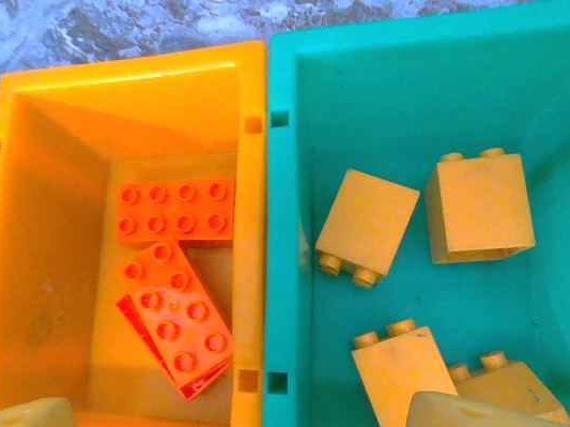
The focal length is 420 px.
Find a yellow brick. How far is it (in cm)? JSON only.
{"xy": [371, 209], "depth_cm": 17.6}
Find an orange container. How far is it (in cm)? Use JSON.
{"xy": [79, 131], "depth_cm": 20.7}
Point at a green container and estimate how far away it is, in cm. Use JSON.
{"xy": [376, 98], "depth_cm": 16.9}
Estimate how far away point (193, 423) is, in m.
0.207
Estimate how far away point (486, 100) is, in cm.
16.5
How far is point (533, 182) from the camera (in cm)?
18.6
